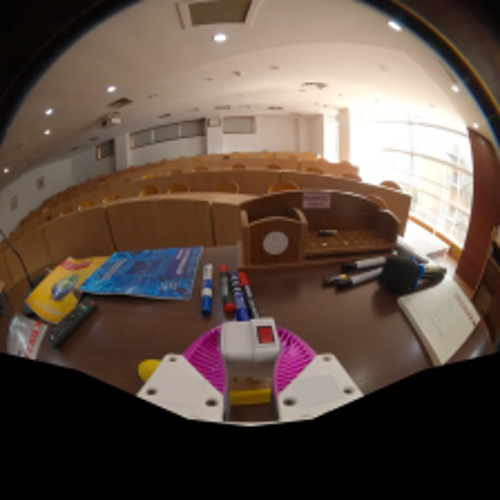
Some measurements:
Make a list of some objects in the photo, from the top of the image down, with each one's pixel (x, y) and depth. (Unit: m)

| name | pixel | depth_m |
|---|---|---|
| wooden desk organizer | [329, 224] | 0.480 |
| black marker | [364, 264] | 0.382 |
| blue book | [168, 273] | 0.392 |
| black microphone | [398, 273] | 0.290 |
| black marker | [244, 280] | 0.353 |
| black marker | [347, 282] | 0.336 |
| blue marker | [206, 291] | 0.326 |
| red marker | [228, 304] | 0.296 |
| blue marker | [242, 313] | 0.278 |
| yellow object | [257, 396] | 0.154 |

